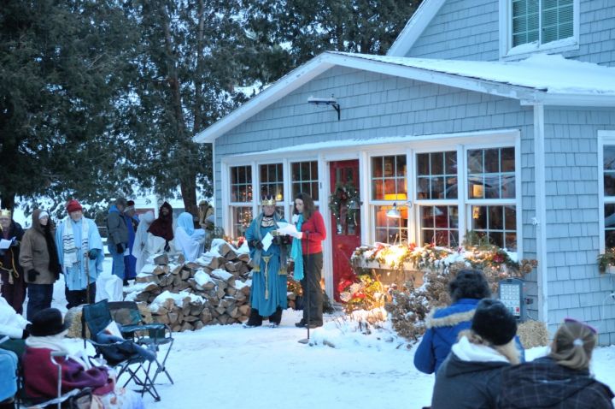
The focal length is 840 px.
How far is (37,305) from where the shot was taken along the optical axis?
10.4 meters

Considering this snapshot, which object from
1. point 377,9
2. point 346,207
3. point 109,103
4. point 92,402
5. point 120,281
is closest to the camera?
point 92,402

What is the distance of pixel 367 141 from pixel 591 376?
771cm

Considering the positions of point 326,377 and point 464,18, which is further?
point 464,18

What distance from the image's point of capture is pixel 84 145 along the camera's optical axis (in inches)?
650

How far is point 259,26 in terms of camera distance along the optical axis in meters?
21.3

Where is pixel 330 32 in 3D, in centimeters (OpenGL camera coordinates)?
(59, 432, -2108)

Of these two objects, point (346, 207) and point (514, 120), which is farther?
point (346, 207)

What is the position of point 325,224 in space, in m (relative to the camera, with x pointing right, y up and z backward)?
(0.26, -0.29, -11.88)

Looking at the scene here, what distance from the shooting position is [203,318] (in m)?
10.9

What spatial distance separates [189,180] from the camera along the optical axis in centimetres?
2027

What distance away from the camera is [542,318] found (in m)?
8.78

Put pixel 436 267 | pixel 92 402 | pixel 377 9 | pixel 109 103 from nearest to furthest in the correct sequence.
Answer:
pixel 92 402
pixel 436 267
pixel 109 103
pixel 377 9

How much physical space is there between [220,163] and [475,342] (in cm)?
1047

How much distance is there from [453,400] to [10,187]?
42.2 ft

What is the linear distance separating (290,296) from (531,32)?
5.24 meters

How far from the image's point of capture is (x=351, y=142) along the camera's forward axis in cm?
1132

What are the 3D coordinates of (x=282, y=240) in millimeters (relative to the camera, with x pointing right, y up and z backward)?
(-321, -462, -10641)

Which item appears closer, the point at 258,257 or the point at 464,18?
the point at 258,257

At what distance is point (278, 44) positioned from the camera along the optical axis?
21.3m

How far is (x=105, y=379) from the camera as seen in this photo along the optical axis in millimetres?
5949

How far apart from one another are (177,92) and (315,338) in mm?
12729

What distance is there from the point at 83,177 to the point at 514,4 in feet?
27.9
